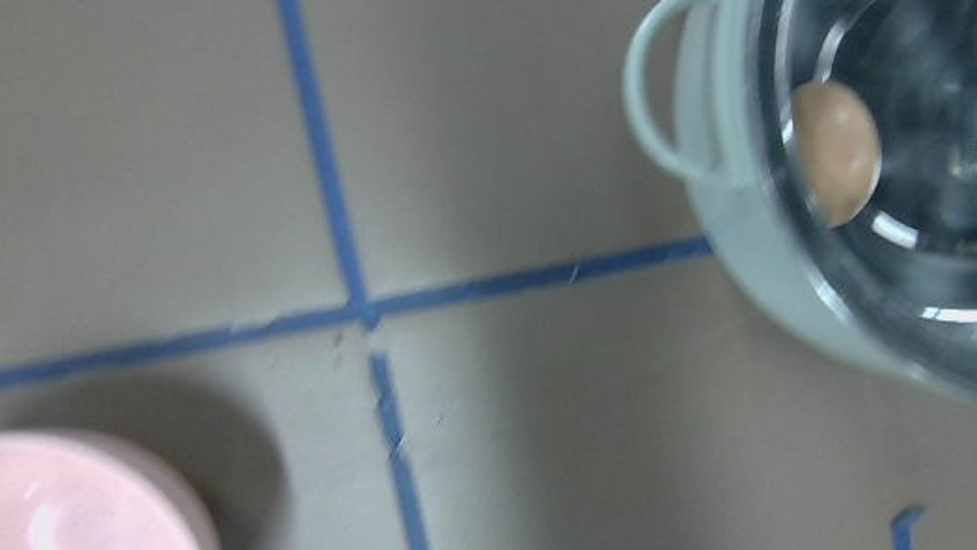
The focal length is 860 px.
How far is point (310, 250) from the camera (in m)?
0.424
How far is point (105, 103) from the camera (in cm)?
41.0
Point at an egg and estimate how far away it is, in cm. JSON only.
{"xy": [832, 116], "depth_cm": 38.0}
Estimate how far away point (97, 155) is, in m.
0.413
